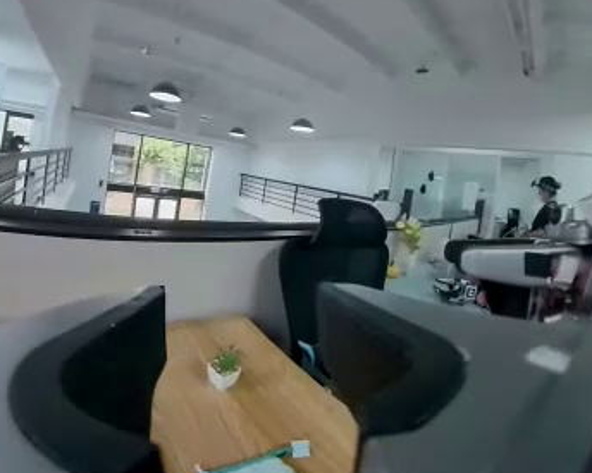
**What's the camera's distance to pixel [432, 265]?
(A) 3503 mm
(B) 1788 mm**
B

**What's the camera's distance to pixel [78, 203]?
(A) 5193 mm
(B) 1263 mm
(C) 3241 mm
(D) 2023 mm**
A

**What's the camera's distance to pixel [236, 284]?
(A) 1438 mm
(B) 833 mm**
B

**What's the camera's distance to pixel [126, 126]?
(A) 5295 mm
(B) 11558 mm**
A

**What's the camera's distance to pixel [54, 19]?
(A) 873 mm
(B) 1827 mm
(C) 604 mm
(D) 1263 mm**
D

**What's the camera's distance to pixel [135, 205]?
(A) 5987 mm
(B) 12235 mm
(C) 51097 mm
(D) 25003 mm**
A

